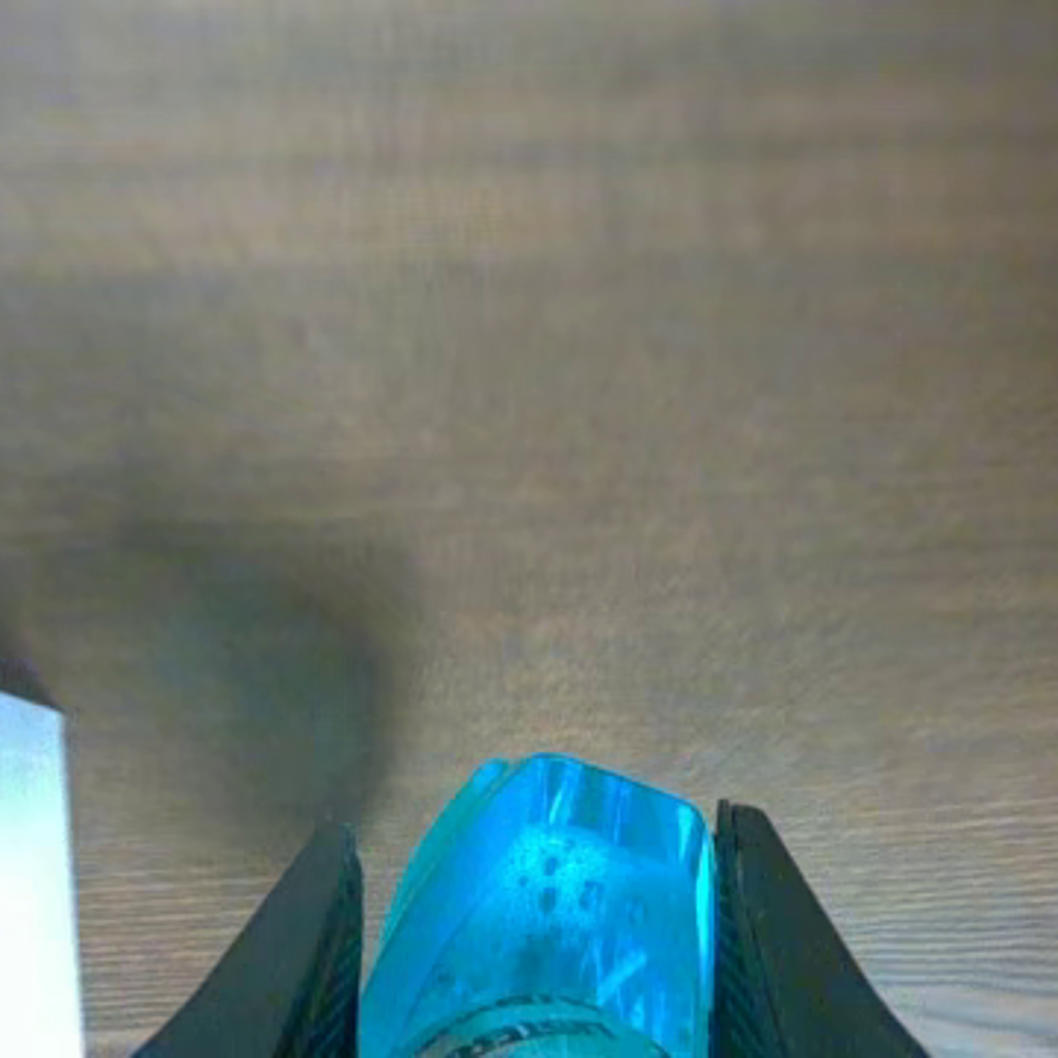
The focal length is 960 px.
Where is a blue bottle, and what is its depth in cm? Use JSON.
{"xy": [545, 950], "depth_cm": 7.3}
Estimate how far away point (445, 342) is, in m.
0.330
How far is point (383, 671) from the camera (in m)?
0.294
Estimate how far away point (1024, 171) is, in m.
0.374
